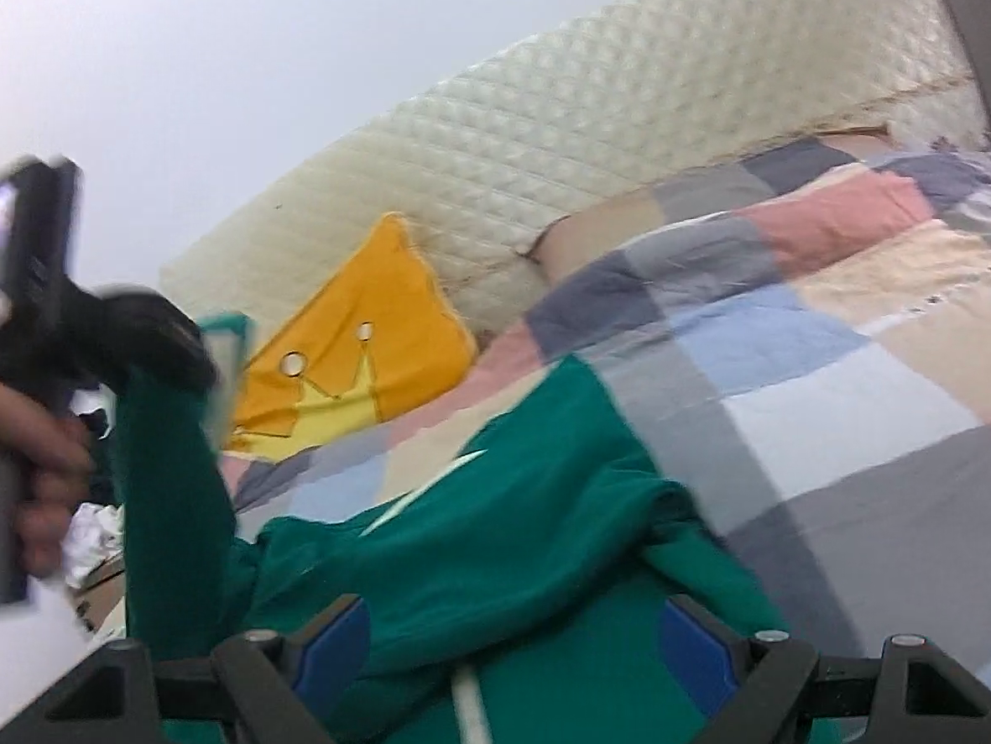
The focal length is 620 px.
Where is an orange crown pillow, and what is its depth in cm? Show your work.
Position in the image: (363, 358)
Edges: (267, 461), (438, 280)
Apparent size = √((438 - 267)² + (461 - 280)²) = 249 px
Physical size ≈ 42.2 cm
Distance = focal length × physical size / apparent size = 620 × 42.2 / 249 = 105.1 cm
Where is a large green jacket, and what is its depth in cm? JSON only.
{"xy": [506, 560], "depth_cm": 39.4}
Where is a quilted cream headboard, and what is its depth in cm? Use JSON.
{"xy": [632, 123], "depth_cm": 96.0}
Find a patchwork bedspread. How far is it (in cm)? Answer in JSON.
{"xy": [884, 375], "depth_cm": 44.5}
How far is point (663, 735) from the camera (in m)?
0.241
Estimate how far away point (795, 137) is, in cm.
92.0
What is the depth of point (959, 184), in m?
0.625
